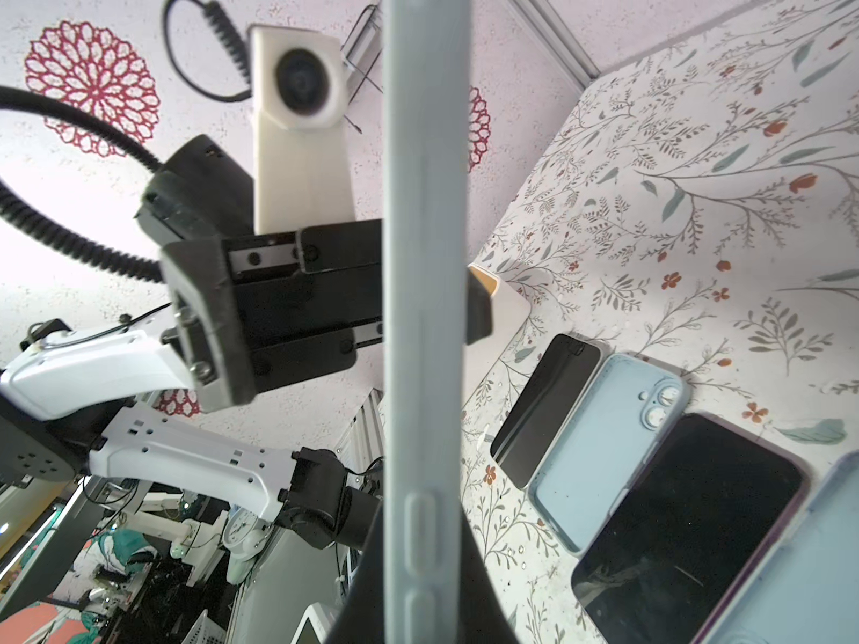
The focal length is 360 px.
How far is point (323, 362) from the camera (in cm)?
16.2
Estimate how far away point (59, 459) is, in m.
0.329
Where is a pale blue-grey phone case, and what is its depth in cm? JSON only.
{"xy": [635, 396], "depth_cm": 29.7}
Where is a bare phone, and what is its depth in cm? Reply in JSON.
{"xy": [696, 521], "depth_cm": 22.3}
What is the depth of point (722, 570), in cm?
20.3
